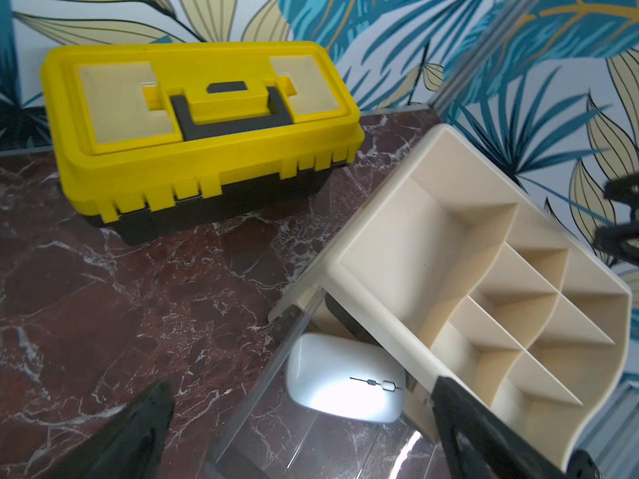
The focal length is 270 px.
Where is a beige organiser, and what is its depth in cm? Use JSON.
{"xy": [473, 286], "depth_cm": 19.7}
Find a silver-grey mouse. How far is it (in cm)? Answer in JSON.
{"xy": [344, 379], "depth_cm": 22.6}
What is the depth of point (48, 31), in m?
0.315
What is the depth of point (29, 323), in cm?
32.7
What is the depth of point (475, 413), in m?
0.074
